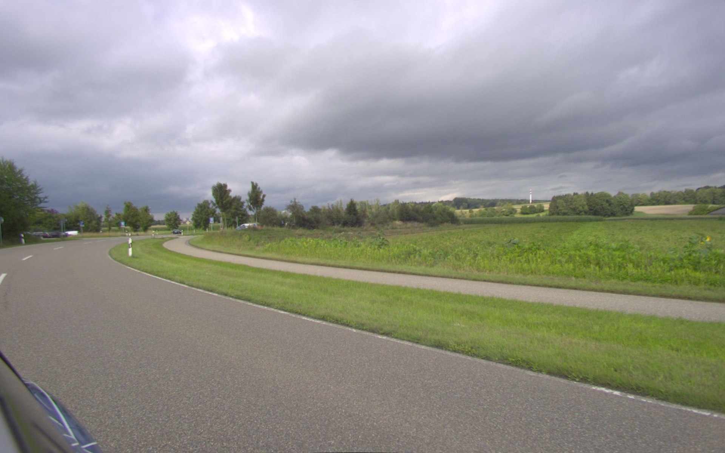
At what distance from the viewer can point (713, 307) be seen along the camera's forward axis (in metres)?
7.17

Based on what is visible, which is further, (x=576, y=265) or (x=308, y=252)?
(x=308, y=252)

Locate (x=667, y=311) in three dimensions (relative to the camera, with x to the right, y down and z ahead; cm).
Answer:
(563, 152, 683)

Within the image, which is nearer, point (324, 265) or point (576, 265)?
point (576, 265)

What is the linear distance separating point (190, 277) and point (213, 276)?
56.9 inches

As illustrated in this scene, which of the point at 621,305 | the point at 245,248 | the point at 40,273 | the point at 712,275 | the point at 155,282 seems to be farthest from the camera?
the point at 245,248

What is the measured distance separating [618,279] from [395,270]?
6.64 metres

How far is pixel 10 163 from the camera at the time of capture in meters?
43.1

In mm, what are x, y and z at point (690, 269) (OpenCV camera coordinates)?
(8679, 1115, 9804)

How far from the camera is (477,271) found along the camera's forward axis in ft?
40.6

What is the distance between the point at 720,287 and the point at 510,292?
4.49m

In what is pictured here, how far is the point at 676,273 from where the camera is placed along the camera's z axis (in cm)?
977

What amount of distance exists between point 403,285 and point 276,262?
9921 millimetres

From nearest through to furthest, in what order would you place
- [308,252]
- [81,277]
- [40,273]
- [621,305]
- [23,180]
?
[621,305], [81,277], [40,273], [308,252], [23,180]

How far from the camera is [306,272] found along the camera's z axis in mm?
14399

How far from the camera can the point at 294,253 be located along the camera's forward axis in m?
20.7

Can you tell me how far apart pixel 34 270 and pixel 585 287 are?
65.1ft

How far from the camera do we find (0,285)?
438 inches

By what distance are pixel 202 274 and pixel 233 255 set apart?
1062cm

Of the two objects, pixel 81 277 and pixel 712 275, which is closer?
pixel 712 275

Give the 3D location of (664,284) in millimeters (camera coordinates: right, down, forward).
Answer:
(7435, 1383, 9125)

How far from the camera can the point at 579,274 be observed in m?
10.4

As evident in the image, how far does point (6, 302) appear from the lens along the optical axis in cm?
841
